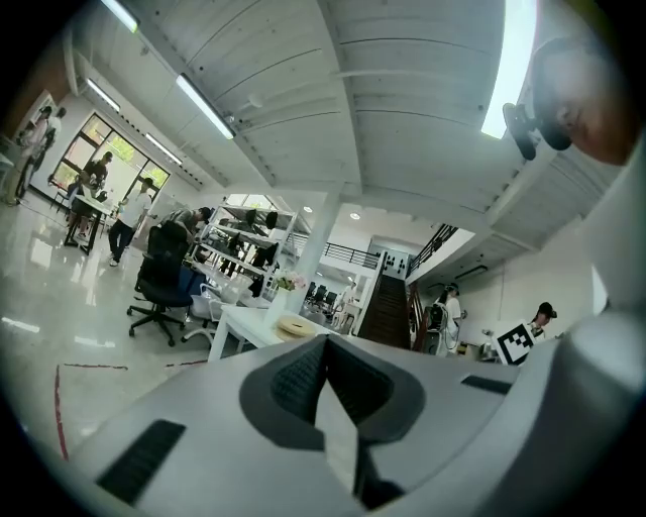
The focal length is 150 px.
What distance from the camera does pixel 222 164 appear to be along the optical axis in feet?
9.292

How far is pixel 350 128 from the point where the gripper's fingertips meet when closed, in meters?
1.834

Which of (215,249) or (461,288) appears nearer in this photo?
(215,249)

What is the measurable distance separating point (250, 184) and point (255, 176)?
0.320 meters

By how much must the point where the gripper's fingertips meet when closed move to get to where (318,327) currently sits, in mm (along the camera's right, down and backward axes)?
(-42, 527, -1124)

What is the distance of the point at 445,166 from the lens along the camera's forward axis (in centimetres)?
132.8

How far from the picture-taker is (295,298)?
1967 millimetres

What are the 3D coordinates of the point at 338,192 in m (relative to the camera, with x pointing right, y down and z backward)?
(0.259, -1.082, -2.310)

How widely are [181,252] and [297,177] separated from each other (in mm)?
2263

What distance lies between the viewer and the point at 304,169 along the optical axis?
236.9 cm

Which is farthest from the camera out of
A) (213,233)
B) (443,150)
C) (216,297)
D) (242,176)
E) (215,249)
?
(242,176)

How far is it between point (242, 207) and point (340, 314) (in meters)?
3.122

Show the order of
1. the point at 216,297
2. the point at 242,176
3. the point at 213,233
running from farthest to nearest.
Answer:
the point at 242,176, the point at 213,233, the point at 216,297

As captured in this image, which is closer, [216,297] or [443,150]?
[443,150]

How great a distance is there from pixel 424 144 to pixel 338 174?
1318 millimetres

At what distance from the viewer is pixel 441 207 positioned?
1822 millimetres

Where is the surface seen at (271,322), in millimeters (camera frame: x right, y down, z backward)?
(-285, 350, -787)

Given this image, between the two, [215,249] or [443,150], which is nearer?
[443,150]

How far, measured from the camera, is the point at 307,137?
1736mm

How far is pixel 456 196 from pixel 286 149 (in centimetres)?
261.6

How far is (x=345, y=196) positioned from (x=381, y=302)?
355.7 centimetres

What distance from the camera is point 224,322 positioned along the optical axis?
730mm

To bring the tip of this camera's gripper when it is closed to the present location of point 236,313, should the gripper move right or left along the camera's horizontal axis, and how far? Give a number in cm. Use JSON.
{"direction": "left", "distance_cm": 48.6}

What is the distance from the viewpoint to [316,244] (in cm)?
211.9

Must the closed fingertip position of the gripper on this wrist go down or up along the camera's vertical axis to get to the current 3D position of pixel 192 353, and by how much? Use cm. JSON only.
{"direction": "down", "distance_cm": 82.9}

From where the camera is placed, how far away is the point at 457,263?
10.053 ft

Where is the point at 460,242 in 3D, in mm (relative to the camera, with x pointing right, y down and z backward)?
(2532, -311, -2215)
